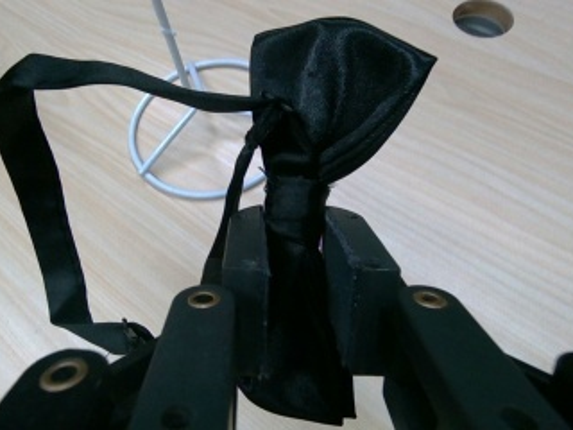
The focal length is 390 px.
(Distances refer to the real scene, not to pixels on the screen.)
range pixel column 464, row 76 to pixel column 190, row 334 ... 33.6cm
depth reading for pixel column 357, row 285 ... 7.6cm
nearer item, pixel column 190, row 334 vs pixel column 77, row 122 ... Pixel column 190, row 334
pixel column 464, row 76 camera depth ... 32.6cm
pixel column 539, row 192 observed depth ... 27.8cm
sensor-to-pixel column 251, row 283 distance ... 7.5cm
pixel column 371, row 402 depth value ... 22.5cm
